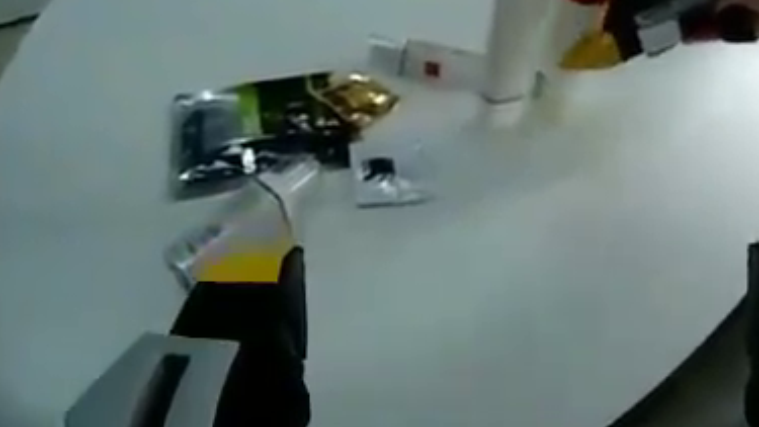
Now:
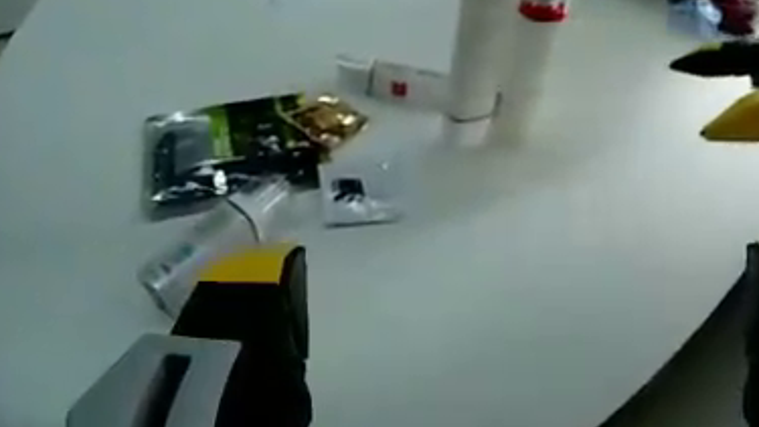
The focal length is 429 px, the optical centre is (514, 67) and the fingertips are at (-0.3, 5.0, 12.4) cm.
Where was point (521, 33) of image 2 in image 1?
[557, 14]
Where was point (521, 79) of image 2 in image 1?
[557, 60]
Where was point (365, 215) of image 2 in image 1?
[395, 196]
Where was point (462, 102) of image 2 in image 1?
[497, 82]
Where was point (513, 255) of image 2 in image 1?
[546, 239]
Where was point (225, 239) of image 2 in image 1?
[253, 219]
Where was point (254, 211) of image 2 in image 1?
[282, 190]
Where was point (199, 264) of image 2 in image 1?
[221, 247]
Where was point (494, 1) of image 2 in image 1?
out of view
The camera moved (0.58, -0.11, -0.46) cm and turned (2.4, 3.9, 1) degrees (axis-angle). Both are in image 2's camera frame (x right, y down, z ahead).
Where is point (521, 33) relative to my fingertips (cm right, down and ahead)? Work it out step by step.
Same point in image 1: (557, 14)
Lens distortion: small
Without the rotation = (557, 14) rotated by (-2.4, -3.9, -1) degrees = (527, 32)
Disparity in x = 527 - 521 = 6 px, too small to triangulate
Estimated depth ≈ 33.9 cm
Right of the camera = (x - centre x) × depth / focal length = (521 - 514) × 33.9 / 429 = 0.6 cm
Down from the camera = (y - centre y) × depth / focal length = (33 - 67) × 33.9 / 429 = -2.7 cm
From the fingertips = (right, down, depth) - fingertips = (0.6, -2.7, 33.9) - (-0.3, 5.0, 12.4) = (0.9, -7.7, 21.5) cm
Between the fingers? no
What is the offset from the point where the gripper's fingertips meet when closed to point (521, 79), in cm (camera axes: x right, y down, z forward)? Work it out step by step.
Same point in image 1: (557, 60)
Lens distortion: small
Without the rotation = (557, 60) rotated by (-2.4, -3.9, -1) degrees = (528, 77)
Disparity in x = 528 - 521 = 7 px, too small to triangulate
Estimated depth ≈ 35.8 cm
Right of the camera = (x - centre x) × depth / focal length = (521 - 514) × 35.8 / 429 = 0.6 cm
Down from the camera = (y - centre y) × depth / focal length = (79 - 67) × 35.8 / 429 = 1.0 cm
From the fingertips = (right, down, depth) - fingertips = (0.6, 1.0, 35.8) - (-0.3, 5.0, 12.4) = (0.9, -4.0, 23.4) cm
Between the fingers? no
